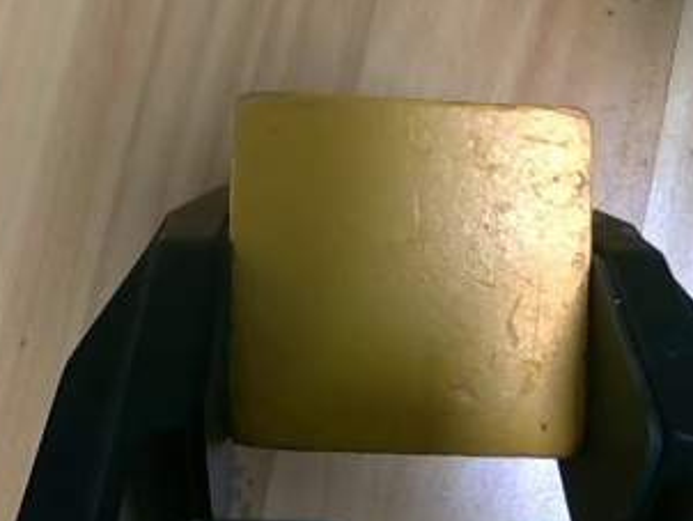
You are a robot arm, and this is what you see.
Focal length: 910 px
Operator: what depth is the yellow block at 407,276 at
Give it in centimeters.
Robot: around 10.0 cm
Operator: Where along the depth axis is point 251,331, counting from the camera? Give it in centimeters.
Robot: around 10.0 cm
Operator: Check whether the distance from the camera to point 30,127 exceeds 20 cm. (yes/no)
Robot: yes
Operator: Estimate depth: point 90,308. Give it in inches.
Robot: around 9.4 in
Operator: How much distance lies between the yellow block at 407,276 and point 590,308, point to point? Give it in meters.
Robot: around 0.021 m
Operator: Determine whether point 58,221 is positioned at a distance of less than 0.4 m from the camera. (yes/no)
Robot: yes
